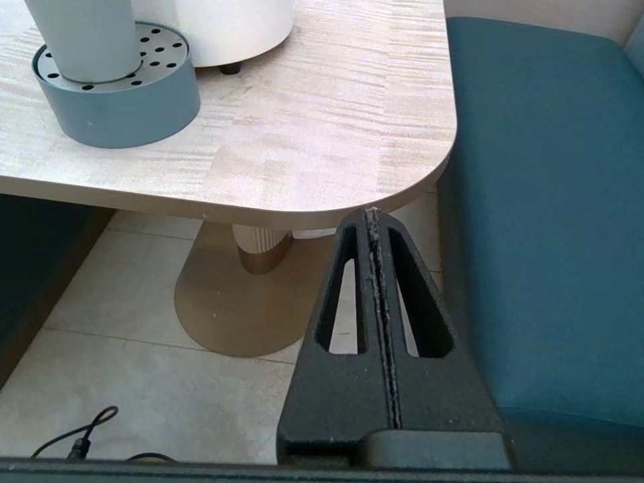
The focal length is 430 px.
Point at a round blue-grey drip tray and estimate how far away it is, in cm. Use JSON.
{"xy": [123, 113], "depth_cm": 32.2}
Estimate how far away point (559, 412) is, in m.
0.494
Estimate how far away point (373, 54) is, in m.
0.436
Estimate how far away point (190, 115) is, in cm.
36.7
